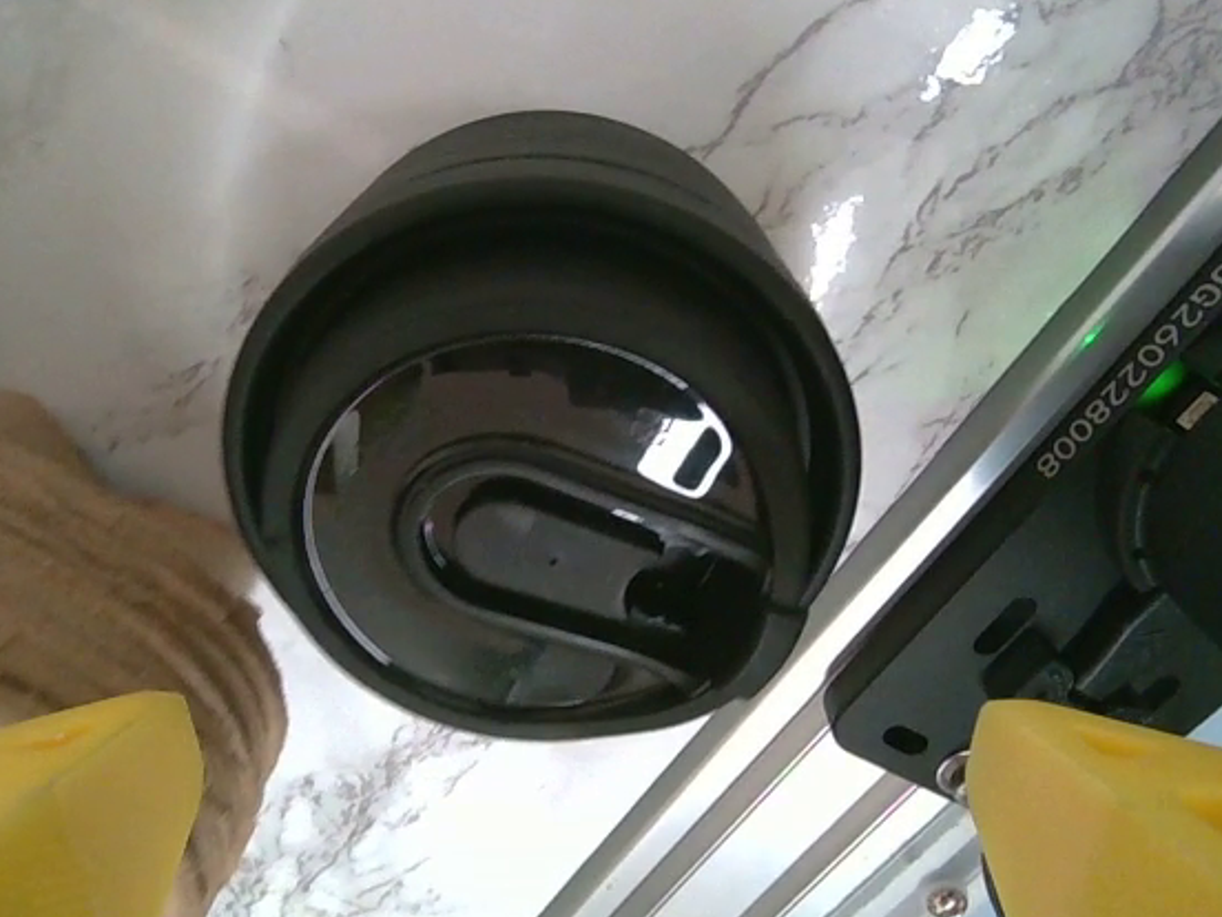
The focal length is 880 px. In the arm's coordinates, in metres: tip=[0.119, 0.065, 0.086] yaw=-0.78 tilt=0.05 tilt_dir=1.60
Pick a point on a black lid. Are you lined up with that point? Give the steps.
Black lid: pixel (543, 450)
Going straight down, the gripper lands at: (590, 605)
Gap right in the picture ≈ -0.006 m
Gap up in the picture ≈ 0.023 m
Picture right, in the arm's axes = (cos(yaw), sin(yaw)) = (cos(-0.78), sin(-0.78)) = (0.711, -0.703)
Picture up, in the arm's axes = (-sin(yaw), cos(yaw)) = (0.703, 0.711)
Move = gap right * picture right + gap up * picture up = -0.006 * (0.711, -0.703) + 0.023 * (0.703, 0.711) = (0.012, 0.021) m
New position = tip + move = (0.119, 0.065) + (0.012, 0.021) = (0.131, 0.086) m
Distance to move = sqrt(0.012^2 + 0.021^2) = 0.024 m
Lined up (within 0.02 m)? 0.024 >= 0.02, so no
